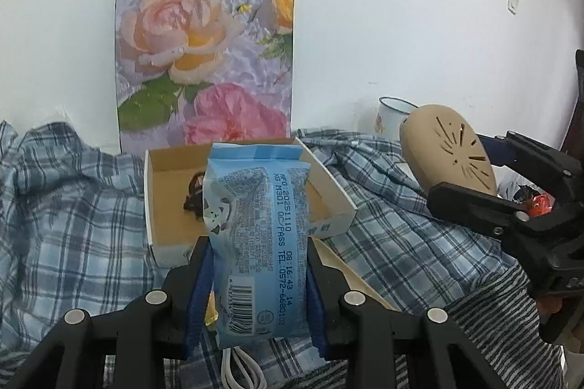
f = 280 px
Input: Which direction should the light-blue crinkly plastic snack packet at (254, 190) be nudged, left or right, to bring it sideways toward the tan round perforated disc in the picture?
Output: right
Input: Which side edge of the frame is the blue plaid cloth at (63, 242) closest to: left or right?
Output: left
Input: Would a coin placed midway between the light-blue crinkly plastic snack packet at (254, 190) and the tan round perforated disc be on the left of the tan round perforated disc in the photo?
Output: yes
